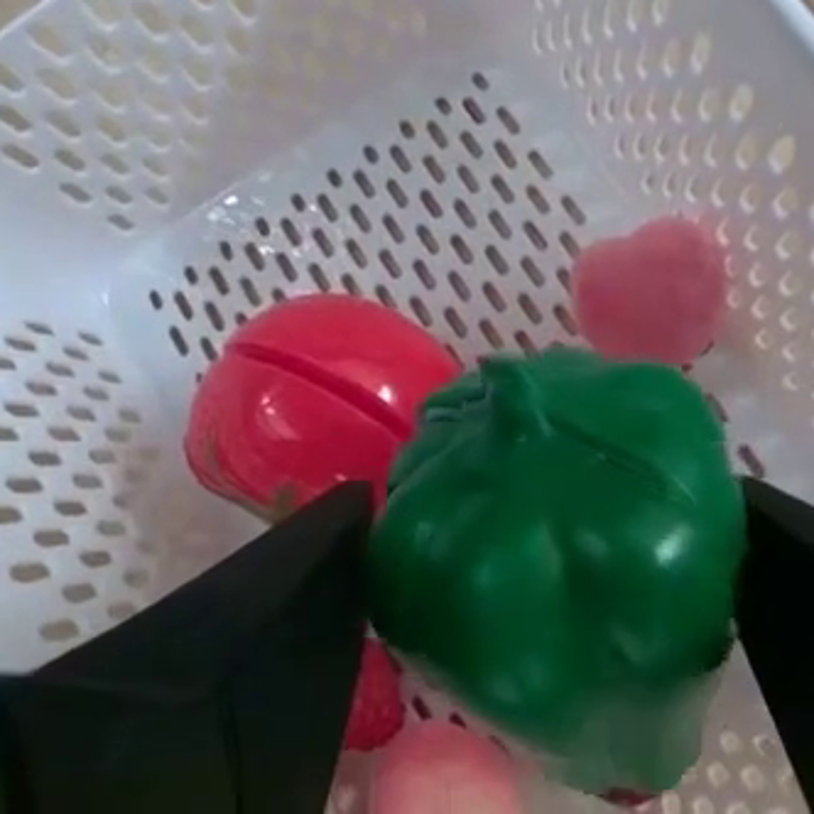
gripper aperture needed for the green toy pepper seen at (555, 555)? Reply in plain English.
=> That'd be about 0.039 meters.
